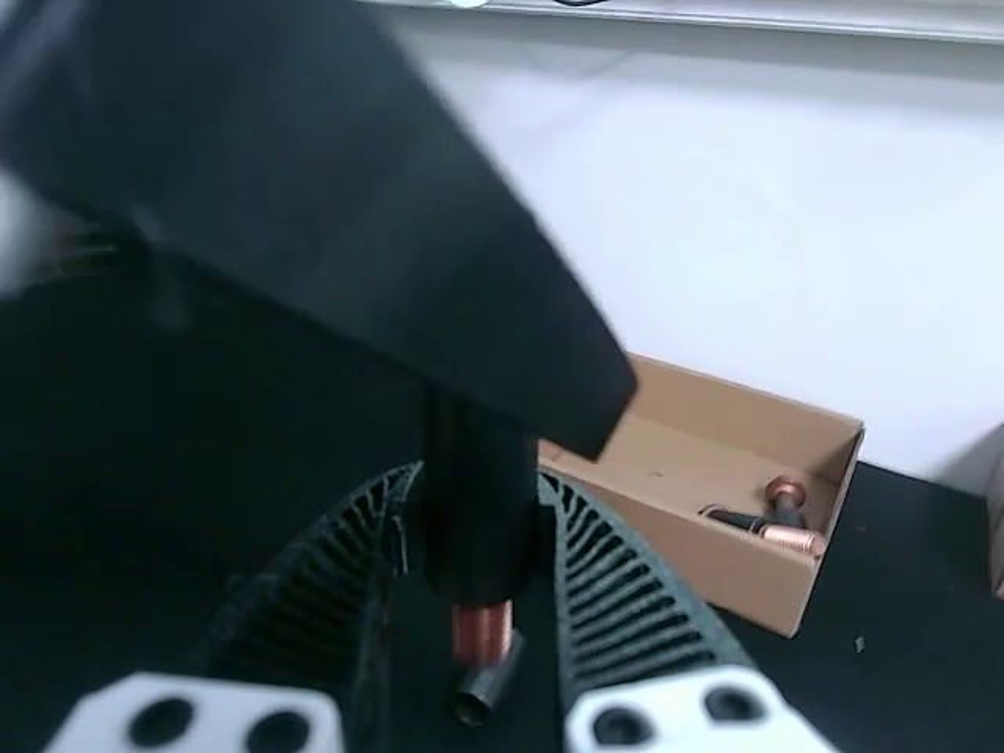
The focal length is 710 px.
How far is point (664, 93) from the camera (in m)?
0.429
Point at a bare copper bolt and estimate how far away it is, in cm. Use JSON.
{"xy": [482, 628], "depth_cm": 12.4}
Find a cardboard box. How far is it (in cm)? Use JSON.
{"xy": [698, 440], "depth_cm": 43.9}
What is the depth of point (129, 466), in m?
0.375
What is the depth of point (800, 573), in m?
0.283
